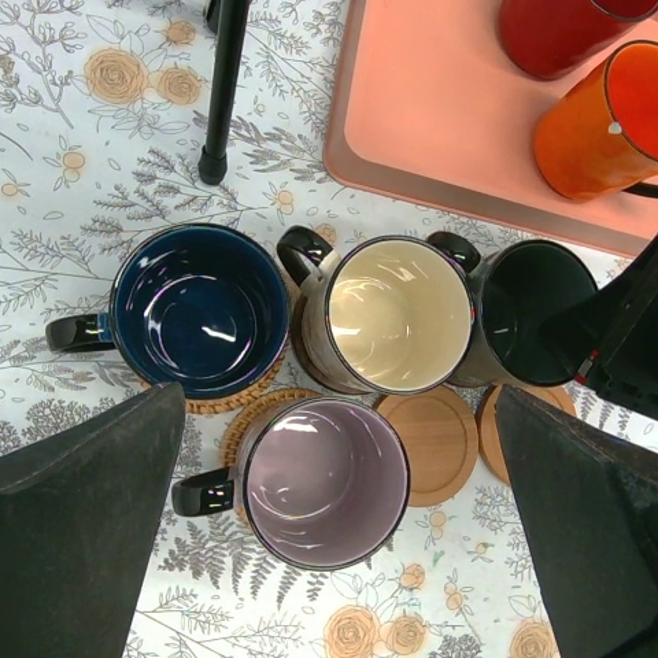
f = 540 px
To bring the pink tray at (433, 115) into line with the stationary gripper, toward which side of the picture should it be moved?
left

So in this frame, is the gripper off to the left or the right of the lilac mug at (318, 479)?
right

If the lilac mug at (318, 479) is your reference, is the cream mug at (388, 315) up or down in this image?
up

